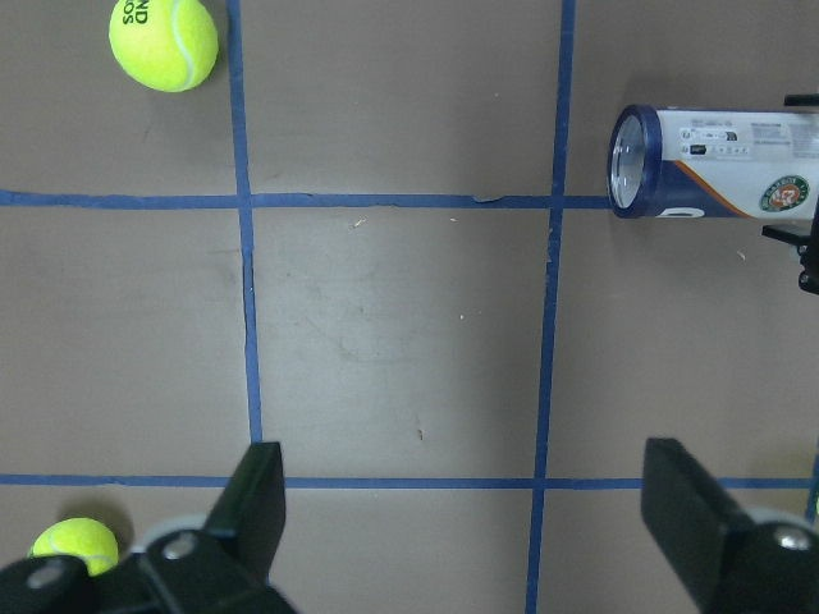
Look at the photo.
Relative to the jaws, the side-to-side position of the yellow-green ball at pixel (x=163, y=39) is 18.0 centimetres left.
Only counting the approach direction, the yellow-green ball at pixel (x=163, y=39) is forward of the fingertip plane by 25.3 centimetres.
